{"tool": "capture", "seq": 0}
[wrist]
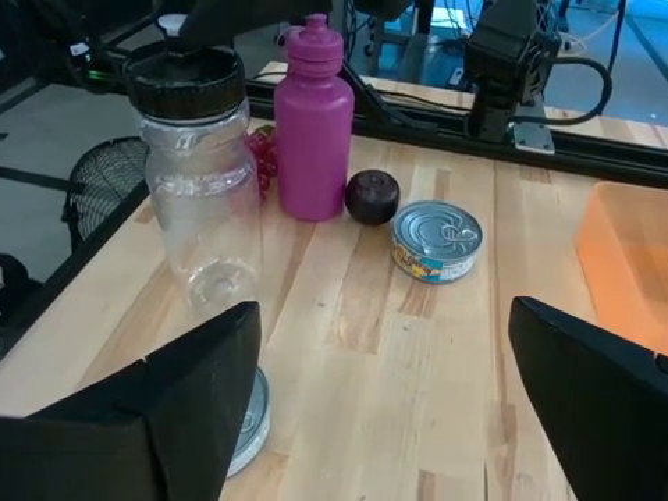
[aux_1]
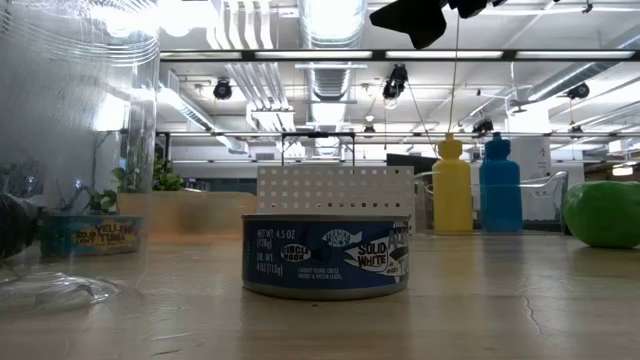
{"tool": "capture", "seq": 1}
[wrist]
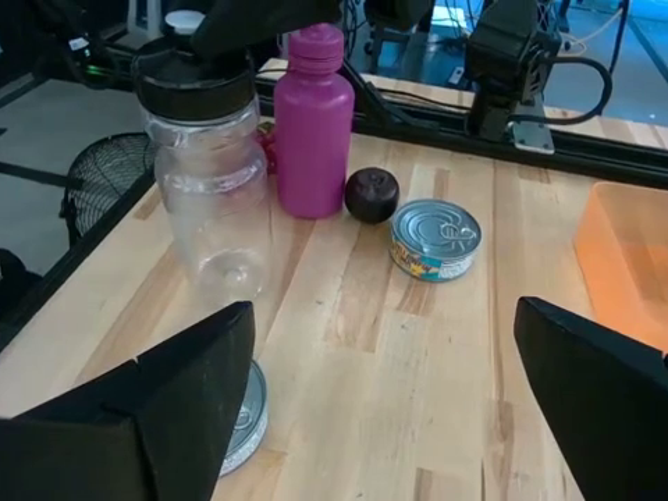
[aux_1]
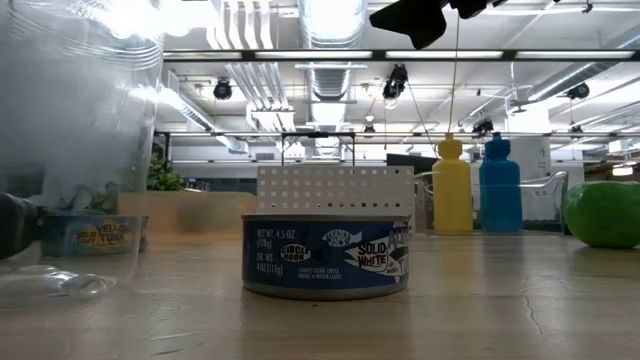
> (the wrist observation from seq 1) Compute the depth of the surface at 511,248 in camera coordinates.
~46.0 centimeters
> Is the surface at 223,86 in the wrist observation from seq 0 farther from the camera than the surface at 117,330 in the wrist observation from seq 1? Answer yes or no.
no
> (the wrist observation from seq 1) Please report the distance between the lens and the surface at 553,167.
~56.7 centimeters
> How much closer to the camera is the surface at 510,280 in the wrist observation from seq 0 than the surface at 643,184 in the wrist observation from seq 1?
11.7 centimeters
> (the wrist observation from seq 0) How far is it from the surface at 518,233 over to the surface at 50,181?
~199.1 centimeters
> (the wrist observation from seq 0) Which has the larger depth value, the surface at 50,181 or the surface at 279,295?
the surface at 50,181
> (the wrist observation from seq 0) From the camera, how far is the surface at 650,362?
~7.0 centimeters
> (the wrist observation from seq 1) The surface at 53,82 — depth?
~248.7 centimeters
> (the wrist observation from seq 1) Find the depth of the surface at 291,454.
~30.5 centimeters
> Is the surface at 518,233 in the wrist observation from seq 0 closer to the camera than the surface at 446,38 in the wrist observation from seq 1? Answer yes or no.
yes
